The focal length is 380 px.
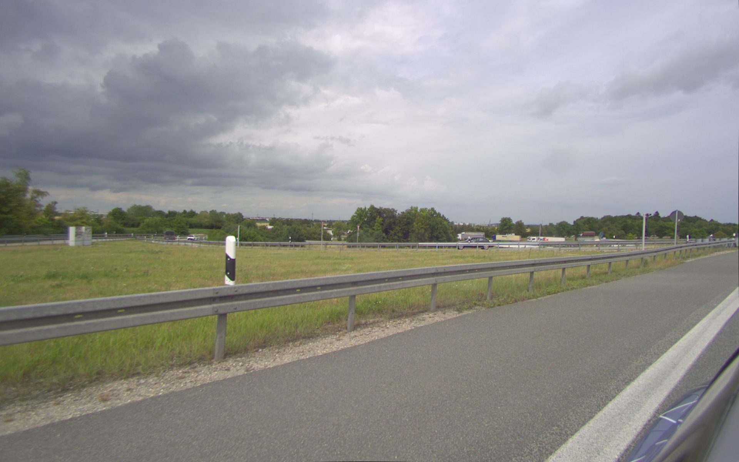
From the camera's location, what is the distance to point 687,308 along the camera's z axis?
287 inches

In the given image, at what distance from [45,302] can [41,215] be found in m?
75.6

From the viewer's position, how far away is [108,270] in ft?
41.6

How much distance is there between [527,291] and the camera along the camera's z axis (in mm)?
8490

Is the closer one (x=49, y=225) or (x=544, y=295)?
(x=544, y=295)

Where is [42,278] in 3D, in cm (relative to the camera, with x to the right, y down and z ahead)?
(-921, 142, 1093)

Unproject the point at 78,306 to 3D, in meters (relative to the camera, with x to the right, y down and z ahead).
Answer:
(-5.69, 1.53, 7.60)

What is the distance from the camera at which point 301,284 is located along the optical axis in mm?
10941

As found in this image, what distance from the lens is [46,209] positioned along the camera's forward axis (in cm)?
6193

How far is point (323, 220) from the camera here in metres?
40.5

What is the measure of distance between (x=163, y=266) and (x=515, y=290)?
12285 mm

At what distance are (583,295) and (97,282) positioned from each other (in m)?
12.4

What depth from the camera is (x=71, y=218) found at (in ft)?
249

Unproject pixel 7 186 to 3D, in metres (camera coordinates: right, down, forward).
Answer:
(-44.59, -4.86, 47.72)

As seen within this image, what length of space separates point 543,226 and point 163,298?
47.5m

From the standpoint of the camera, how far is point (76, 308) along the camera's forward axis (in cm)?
745

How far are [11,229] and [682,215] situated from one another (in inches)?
2679

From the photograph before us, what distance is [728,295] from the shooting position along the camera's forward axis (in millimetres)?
8845

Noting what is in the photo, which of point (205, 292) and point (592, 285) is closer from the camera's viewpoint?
point (205, 292)

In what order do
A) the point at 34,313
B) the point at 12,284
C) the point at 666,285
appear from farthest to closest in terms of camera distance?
the point at 666,285, the point at 12,284, the point at 34,313

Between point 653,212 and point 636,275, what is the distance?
486 inches

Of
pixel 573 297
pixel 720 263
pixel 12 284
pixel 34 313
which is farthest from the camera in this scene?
pixel 720 263

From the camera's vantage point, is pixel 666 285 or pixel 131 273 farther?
pixel 131 273
